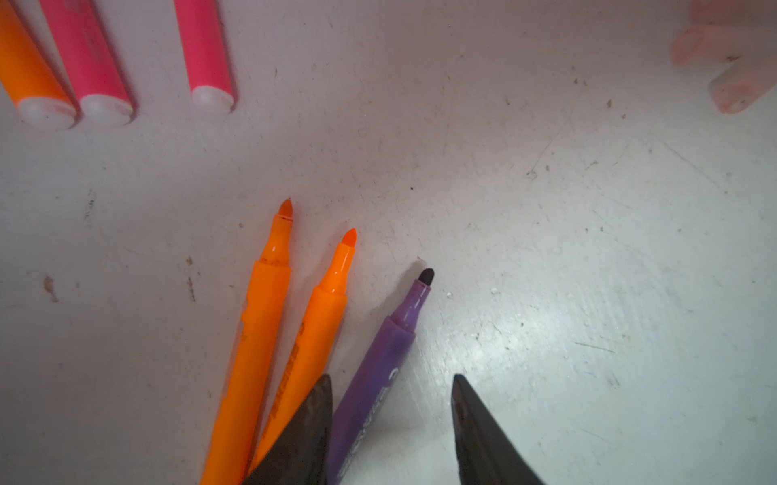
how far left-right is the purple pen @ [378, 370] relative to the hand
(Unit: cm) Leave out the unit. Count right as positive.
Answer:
-0.5
